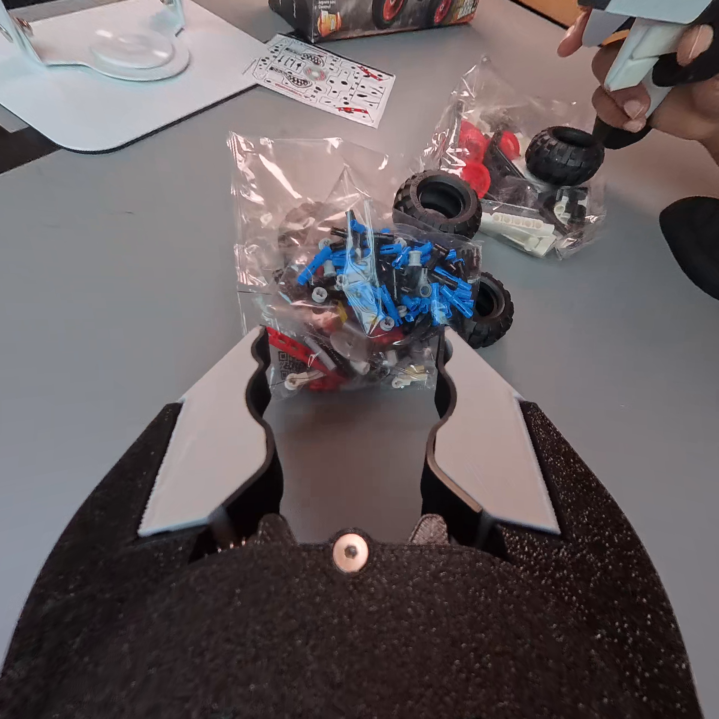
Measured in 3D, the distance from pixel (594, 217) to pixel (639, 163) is 21cm.
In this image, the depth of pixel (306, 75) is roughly 30cm.
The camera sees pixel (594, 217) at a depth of 23cm.
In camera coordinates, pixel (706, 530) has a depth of 18cm.
